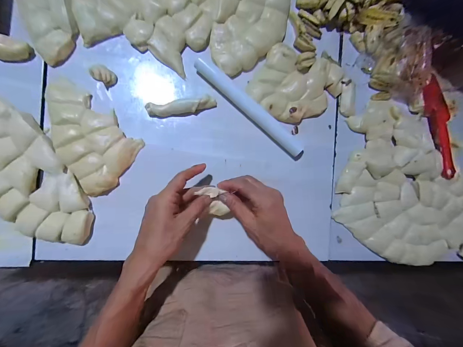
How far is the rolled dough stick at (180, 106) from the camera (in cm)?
34.5
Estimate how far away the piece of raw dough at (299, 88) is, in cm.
36.4
